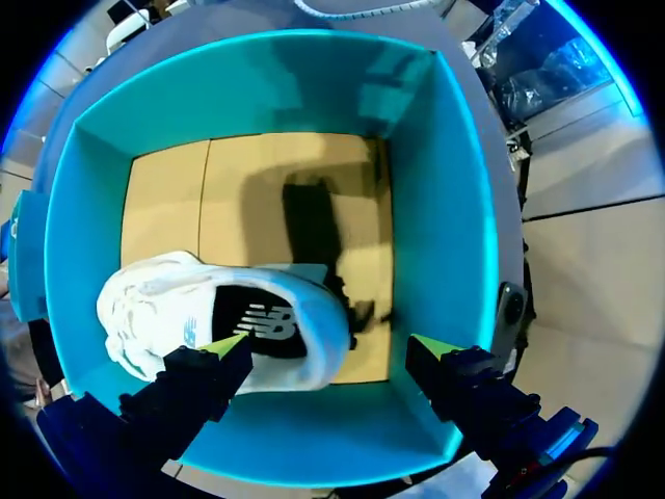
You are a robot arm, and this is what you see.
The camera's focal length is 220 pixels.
Are the camera and the spot at pixel (414, 130) separated by more than 0.35m? no
Are the camera and the spot at pixel (275, 87) separated by more than 0.3m? no
Are the camera and the spot at pixel (426, 278) separated by more than 0.1m? yes
Are the camera and the spot at pixel (372, 385) separated by more than 0.4m? no
Are the camera and the spot at pixel (214, 260) separated by more than 0.5m? no
Are the camera and the spot at pixel (395, 434) separated by more than 0.093m? yes
